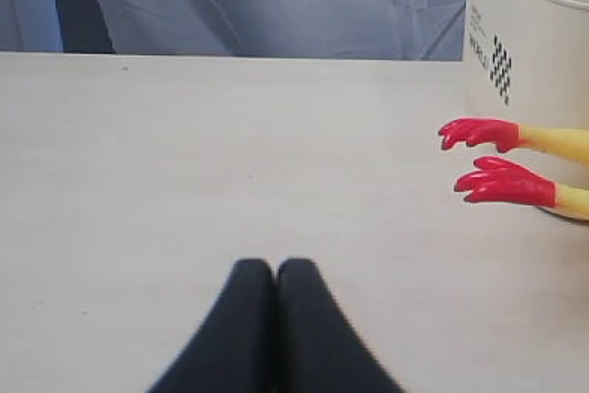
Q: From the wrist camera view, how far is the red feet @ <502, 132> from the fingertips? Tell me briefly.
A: About 11.7 inches.
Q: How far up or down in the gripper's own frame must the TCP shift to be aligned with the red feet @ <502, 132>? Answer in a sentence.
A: Move 2.9 inches down.
